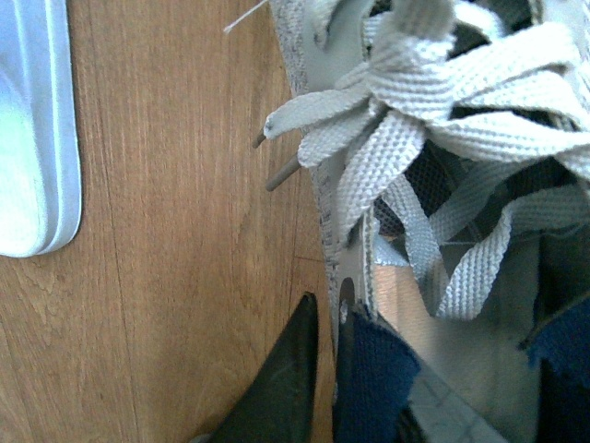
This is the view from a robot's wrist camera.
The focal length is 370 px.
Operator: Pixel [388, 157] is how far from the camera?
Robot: It's roughly 7 centimeters from the lens.
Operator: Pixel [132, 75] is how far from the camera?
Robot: It's roughly 18 centimeters from the lens.
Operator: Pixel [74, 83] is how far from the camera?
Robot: It's roughly 19 centimeters from the lens.
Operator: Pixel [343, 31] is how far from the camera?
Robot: It's roughly 8 centimeters from the lens.
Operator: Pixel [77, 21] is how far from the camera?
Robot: It's roughly 18 centimeters from the lens.
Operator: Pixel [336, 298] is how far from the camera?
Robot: It's roughly 9 centimeters from the lens.
